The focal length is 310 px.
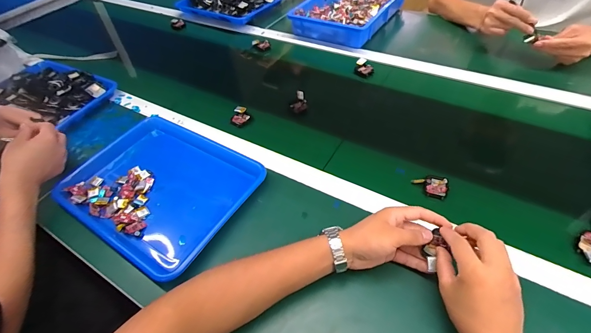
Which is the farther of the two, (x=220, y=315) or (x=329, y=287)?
(x=329, y=287)

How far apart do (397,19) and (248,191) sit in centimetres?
78.0

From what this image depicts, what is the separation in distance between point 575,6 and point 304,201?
90.2cm

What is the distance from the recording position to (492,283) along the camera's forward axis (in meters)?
0.32

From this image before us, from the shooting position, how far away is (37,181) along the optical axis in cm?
53.2

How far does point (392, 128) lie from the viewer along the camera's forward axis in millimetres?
797

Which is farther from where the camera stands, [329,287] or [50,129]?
[50,129]

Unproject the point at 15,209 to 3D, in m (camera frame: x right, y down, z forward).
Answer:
(-0.441, 0.067, 0.494)

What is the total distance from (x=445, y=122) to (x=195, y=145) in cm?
61.5

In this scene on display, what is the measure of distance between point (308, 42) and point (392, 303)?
2.357ft

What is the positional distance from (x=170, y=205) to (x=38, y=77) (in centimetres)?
58.0

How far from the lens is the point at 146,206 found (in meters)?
0.55

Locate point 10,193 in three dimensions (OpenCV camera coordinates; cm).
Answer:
(-44.4, 4.2, 48.9)

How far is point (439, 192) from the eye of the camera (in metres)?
0.52

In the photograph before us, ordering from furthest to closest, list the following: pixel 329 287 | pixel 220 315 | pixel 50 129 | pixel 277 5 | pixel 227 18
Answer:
pixel 277 5, pixel 227 18, pixel 50 129, pixel 329 287, pixel 220 315

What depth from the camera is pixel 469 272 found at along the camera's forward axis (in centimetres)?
33.4

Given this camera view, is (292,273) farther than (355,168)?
No

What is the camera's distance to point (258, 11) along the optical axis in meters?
0.99

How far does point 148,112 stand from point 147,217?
0.32 m

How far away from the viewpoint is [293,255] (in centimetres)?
39.9

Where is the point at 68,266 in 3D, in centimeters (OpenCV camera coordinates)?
(-44.1, 19.4, 61.1)

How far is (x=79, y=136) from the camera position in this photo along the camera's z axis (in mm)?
698

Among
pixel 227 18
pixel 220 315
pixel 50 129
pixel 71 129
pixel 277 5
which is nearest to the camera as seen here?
pixel 220 315
